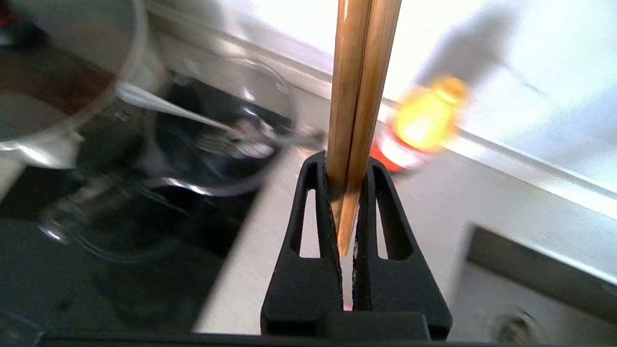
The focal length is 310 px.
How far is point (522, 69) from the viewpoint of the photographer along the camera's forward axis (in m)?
0.334

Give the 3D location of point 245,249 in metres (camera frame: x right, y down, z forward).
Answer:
(-0.092, 0.100, 0.430)

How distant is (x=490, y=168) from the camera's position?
483 mm

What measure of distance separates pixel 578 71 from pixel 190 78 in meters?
0.495

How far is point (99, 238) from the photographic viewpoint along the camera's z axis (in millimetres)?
418

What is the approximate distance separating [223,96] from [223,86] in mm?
16

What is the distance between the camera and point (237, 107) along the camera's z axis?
479 mm

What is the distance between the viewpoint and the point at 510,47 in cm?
32.0

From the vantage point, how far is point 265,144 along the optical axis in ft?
1.536

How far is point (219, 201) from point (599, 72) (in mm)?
461

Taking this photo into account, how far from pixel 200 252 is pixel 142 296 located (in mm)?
87

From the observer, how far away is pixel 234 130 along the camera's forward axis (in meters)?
0.466

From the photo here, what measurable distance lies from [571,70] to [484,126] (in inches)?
4.70

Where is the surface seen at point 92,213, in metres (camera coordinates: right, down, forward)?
(-0.305, 0.051, 0.427)

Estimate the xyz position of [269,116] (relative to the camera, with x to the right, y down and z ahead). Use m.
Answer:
(-0.066, -0.092, 0.478)

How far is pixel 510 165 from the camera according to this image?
0.458m

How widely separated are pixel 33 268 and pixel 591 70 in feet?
2.238

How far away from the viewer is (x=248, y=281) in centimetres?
41.1
